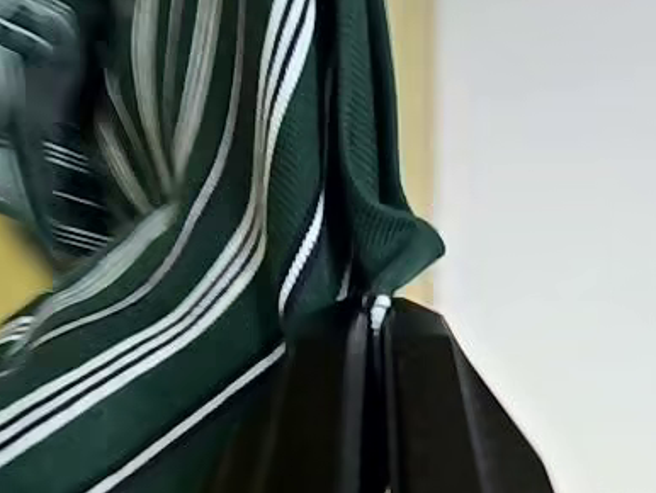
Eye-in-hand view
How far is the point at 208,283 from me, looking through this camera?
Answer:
~117 millimetres
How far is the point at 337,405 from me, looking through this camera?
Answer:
~66 millimetres
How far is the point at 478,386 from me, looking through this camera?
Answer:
~69 millimetres
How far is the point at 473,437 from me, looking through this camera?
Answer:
~61 millimetres
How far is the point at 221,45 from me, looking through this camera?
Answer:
~124 millimetres
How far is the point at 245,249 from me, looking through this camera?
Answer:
~113 millimetres
